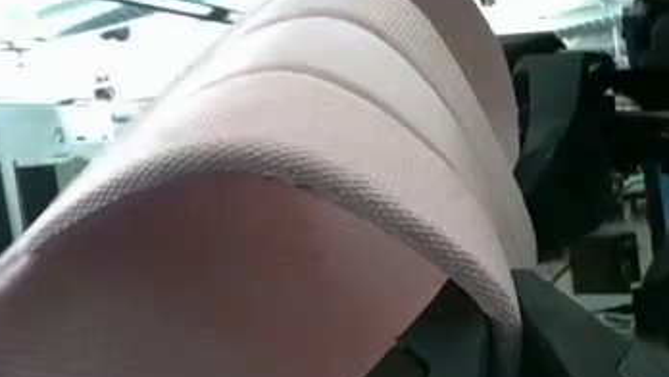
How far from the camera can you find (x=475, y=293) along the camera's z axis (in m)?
0.085

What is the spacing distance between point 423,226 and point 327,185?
0.045 feet

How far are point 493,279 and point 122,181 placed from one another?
51 millimetres

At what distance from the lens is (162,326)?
0.442 ft

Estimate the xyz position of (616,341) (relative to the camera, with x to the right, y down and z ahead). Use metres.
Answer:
(0.035, 0.019, 0.072)

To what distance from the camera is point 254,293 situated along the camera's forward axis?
143 millimetres

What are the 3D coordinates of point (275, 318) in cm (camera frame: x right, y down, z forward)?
(-1.3, 2.9, 14.5)

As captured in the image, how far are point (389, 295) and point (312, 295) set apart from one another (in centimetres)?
1.8

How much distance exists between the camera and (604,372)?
64mm

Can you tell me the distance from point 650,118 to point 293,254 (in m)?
0.136

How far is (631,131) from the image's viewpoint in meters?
0.204

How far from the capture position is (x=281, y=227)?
0.463 feet

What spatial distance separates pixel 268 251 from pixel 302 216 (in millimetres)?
11

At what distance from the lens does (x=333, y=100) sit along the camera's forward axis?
95 millimetres

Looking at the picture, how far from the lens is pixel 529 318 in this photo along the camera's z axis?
8.2 cm

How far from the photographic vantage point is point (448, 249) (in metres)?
0.082

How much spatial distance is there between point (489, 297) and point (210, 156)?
4.2 cm

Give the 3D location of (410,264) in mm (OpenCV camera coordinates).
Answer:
(18, 17, 140)
